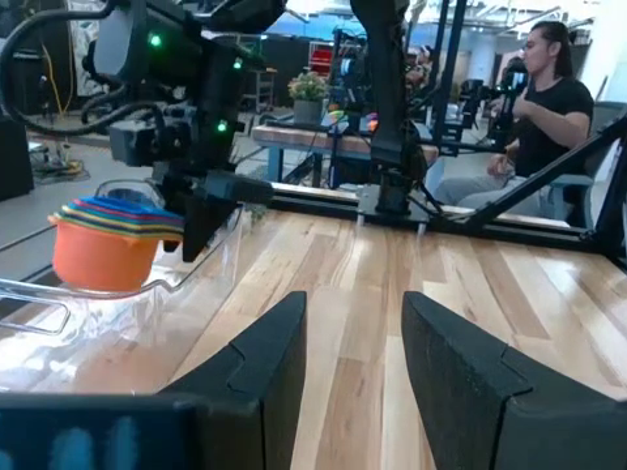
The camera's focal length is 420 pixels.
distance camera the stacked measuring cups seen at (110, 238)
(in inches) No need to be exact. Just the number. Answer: 14
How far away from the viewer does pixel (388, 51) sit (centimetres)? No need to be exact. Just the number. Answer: 59
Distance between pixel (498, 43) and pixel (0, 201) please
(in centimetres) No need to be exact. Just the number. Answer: 376
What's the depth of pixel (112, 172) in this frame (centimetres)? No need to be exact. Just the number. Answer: 370
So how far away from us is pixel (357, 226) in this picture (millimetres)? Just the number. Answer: 738
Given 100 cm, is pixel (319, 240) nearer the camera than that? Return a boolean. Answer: True
